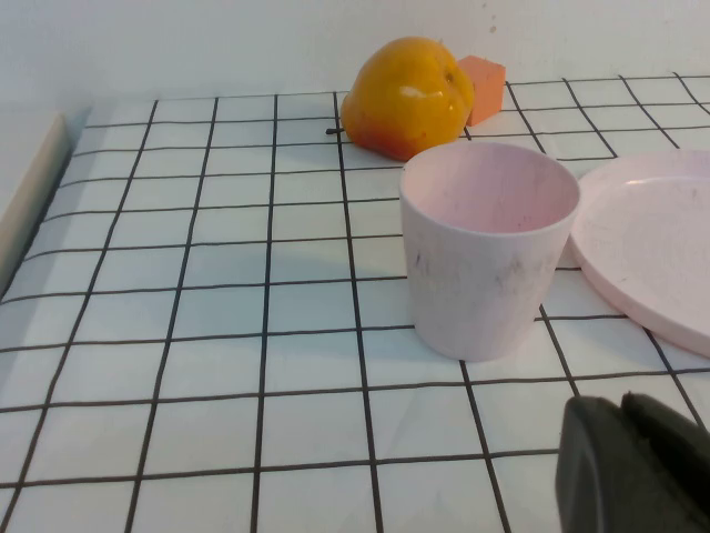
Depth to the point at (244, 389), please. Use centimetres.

31.6 centimetres

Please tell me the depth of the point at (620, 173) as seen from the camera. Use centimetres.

44.4 centimetres

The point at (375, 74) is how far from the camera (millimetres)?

445 millimetres

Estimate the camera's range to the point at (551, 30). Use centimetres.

55.2 centimetres

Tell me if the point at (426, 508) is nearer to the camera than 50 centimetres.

yes

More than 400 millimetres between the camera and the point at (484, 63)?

yes

